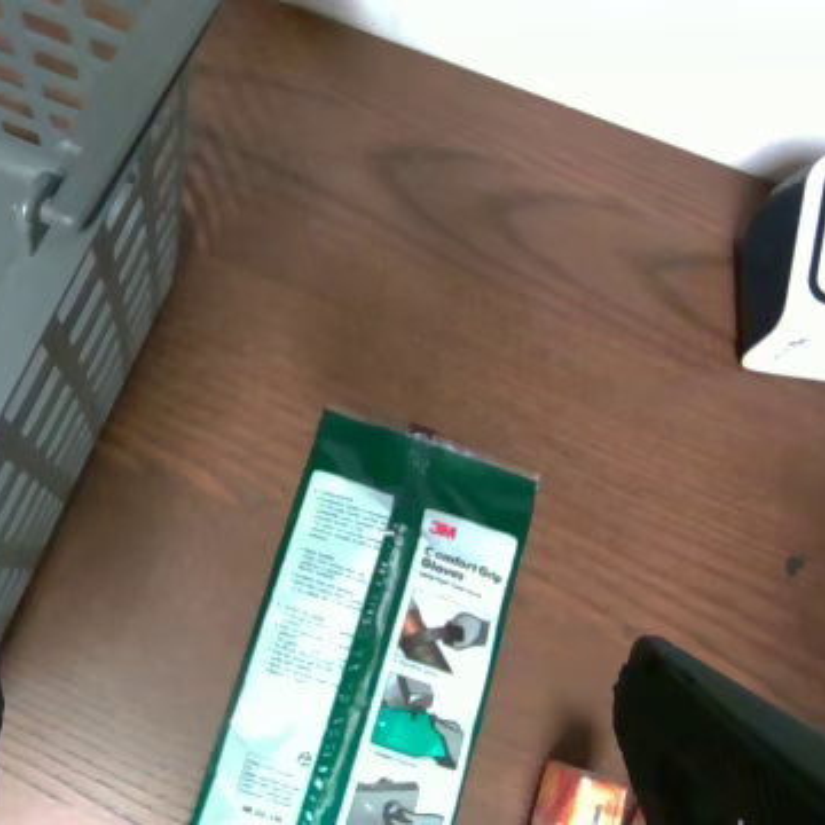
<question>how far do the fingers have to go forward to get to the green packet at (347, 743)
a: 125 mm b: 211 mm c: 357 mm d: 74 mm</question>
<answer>b</answer>
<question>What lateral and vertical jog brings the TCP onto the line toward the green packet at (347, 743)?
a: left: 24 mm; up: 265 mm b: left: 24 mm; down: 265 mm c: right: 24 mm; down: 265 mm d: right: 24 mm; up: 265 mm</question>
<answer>c</answer>
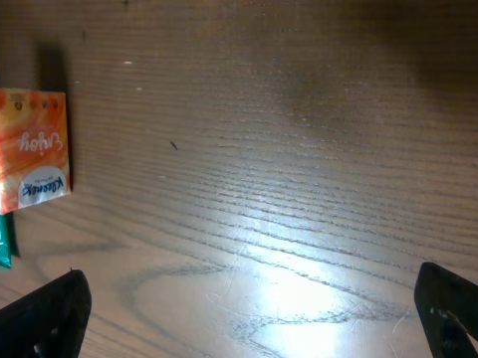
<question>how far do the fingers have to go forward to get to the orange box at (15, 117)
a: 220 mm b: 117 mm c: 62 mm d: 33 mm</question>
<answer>b</answer>
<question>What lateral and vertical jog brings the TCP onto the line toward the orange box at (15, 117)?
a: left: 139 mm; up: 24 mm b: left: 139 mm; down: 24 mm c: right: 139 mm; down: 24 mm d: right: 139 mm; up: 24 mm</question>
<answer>a</answer>
